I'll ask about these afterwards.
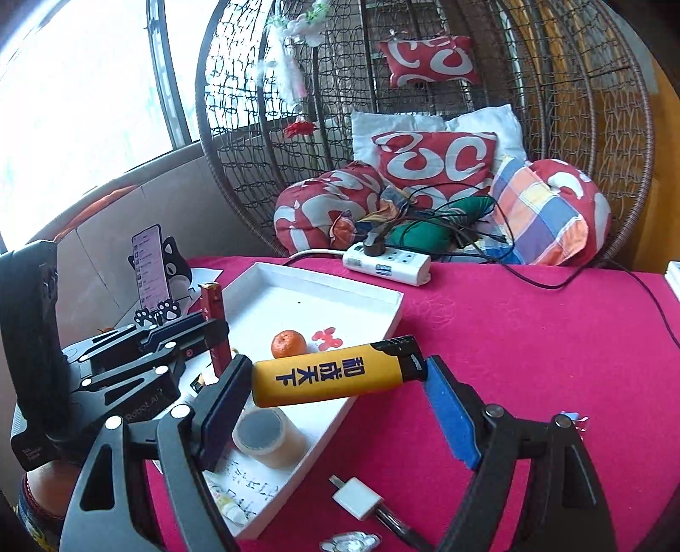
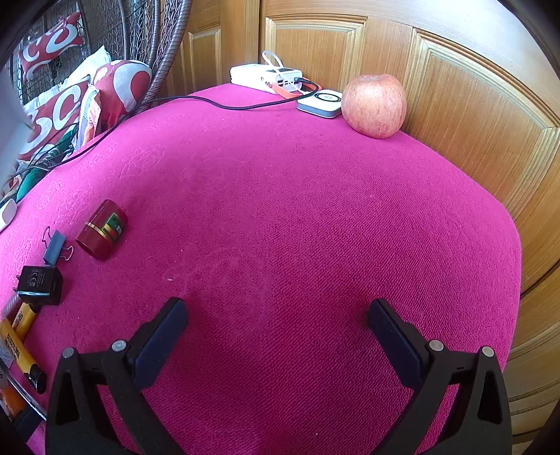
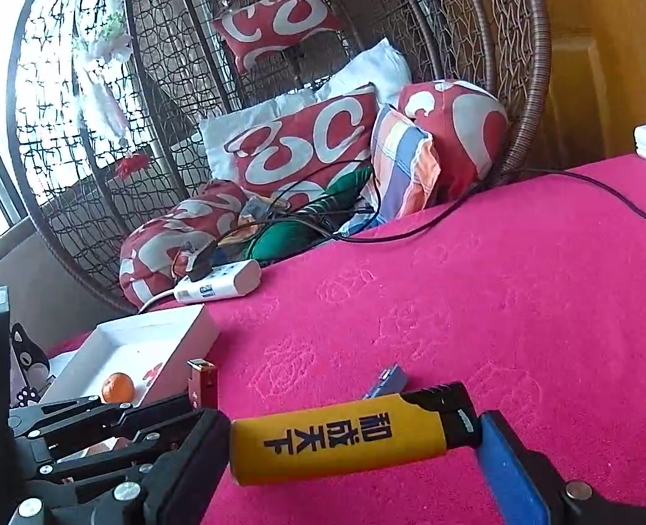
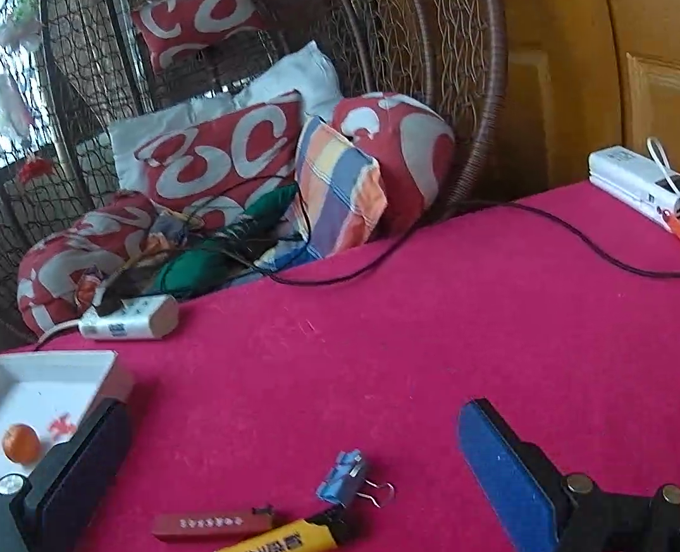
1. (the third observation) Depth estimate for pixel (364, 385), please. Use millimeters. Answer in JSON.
{"answer_mm": 257}
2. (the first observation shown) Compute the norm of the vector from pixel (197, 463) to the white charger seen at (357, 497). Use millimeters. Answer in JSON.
{"answer_mm": 155}
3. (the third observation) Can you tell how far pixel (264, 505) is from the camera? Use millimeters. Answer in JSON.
{"answer_mm": 201}
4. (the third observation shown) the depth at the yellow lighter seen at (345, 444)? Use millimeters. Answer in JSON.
{"answer_mm": 106}
